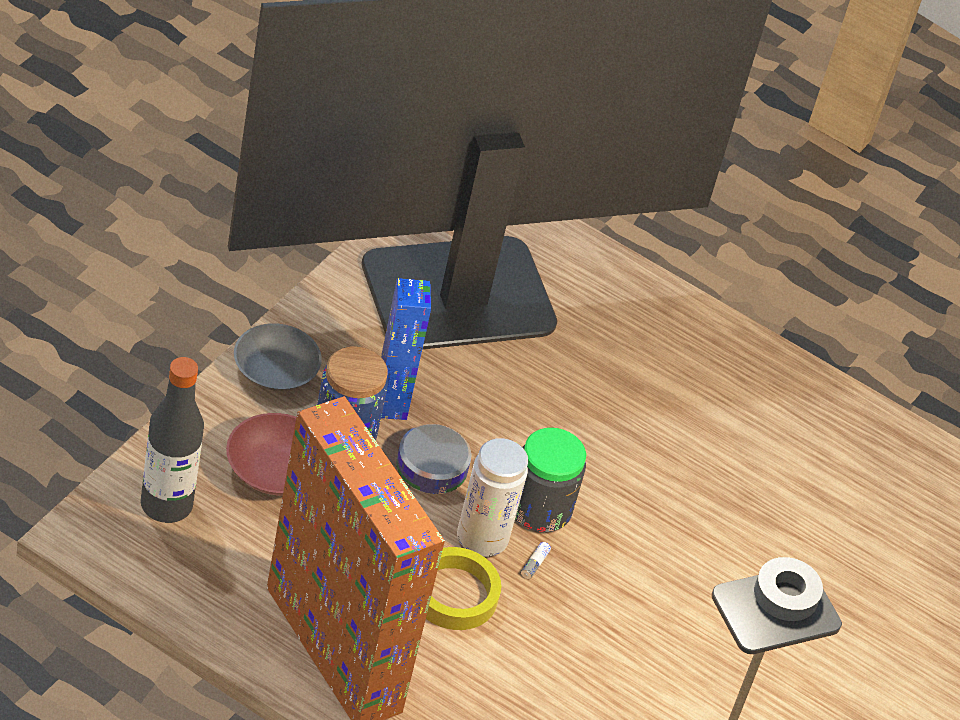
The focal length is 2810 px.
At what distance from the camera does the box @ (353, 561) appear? Measured from the camera, the box @ (353, 561) is 2.92m away.
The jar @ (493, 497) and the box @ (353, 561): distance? The real-world distance between the jar @ (493, 497) and the box @ (353, 561) is approximately 0.28m.
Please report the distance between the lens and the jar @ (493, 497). The estimated depth of the jar @ (493, 497) from the camera is 3.15m.
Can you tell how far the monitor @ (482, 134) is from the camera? The camera is separated from the monitor @ (482, 134) by 3.30m.
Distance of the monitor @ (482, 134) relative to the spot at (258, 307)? The spot at (258, 307) and the monitor @ (482, 134) sit about 1.39m from each other.
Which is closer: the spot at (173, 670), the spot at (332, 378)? From the camera's viewpoint, the closer of the spot at (173, 670) and the spot at (332, 378) is the spot at (332, 378).
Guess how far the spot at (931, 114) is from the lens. From where the picture was taken, the spot at (931, 114) is about 5.23m away.
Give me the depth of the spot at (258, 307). The estimated depth of the spot at (258, 307) from the camera is 4.62m.
